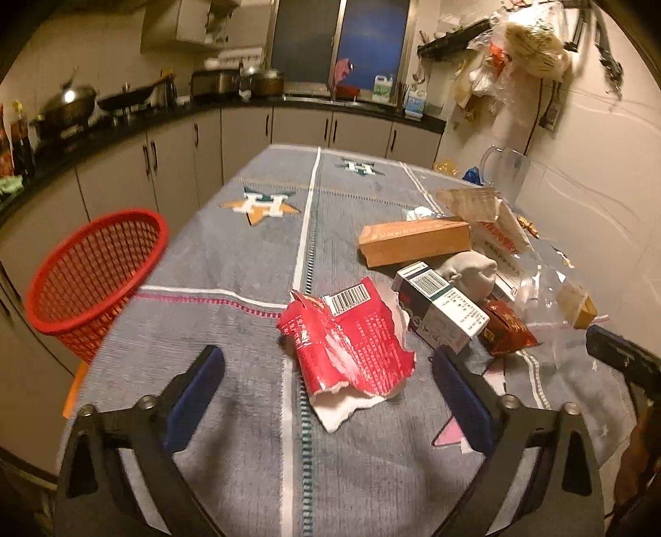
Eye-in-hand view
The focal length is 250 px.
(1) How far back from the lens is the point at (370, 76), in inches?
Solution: Roughly 61.8 inches.
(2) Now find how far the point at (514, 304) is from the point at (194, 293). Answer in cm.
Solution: Roughly 30.4 centimeters.
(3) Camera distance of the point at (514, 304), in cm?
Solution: Roughly 21.4 centimeters.
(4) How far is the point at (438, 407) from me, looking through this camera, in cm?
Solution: Roughly 14.2 centimeters.
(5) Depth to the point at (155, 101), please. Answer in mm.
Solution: Roughly 1119 millimeters.
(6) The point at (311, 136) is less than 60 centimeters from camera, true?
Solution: No.
